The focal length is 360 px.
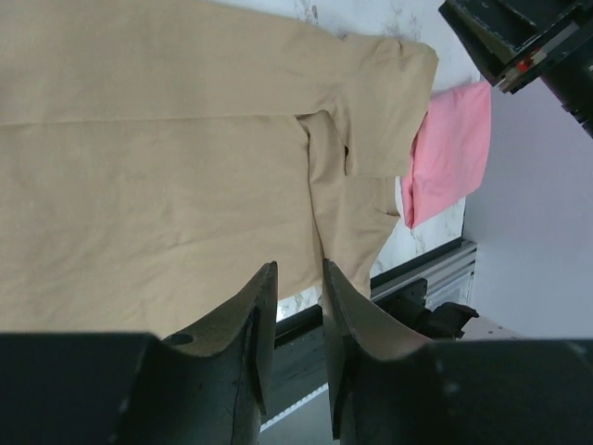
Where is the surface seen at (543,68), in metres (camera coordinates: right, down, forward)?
(0.182, -0.117, 0.270)

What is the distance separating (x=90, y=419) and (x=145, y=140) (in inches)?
13.44

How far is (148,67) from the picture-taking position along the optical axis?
31.6 centimetres

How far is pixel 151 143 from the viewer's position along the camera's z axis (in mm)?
337

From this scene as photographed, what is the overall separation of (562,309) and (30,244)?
87.2cm

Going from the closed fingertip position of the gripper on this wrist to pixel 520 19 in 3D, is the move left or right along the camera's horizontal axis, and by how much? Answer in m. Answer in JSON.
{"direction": "right", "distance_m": 0.170}

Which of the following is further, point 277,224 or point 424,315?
point 424,315

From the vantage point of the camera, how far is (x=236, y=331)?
0.080 meters

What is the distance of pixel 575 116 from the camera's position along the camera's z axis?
11.61 inches

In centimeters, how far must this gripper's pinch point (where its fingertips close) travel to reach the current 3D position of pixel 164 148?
25.2

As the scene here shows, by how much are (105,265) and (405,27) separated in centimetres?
49.4

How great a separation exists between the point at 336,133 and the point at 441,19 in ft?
0.957

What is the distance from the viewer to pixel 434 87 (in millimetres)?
593

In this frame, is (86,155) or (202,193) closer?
(86,155)

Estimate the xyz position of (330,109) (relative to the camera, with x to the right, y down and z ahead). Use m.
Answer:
(0.034, -0.137, 0.436)

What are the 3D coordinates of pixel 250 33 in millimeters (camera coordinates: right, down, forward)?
(-51, -190, 360)

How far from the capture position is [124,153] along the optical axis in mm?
325

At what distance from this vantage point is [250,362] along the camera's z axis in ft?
0.271

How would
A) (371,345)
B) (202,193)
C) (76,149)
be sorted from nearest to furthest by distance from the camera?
(371,345), (76,149), (202,193)

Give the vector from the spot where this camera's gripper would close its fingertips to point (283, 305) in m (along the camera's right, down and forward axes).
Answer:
(-0.024, 0.092, 0.347)

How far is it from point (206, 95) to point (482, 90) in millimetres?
509

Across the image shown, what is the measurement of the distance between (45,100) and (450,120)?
54.7 cm

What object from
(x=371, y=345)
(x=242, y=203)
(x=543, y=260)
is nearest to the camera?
(x=371, y=345)

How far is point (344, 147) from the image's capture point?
459mm

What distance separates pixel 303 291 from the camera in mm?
515

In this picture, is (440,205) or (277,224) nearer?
(277,224)

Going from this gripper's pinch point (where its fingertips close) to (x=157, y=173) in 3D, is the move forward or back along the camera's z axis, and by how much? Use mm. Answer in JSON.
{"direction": "forward", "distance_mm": 198}
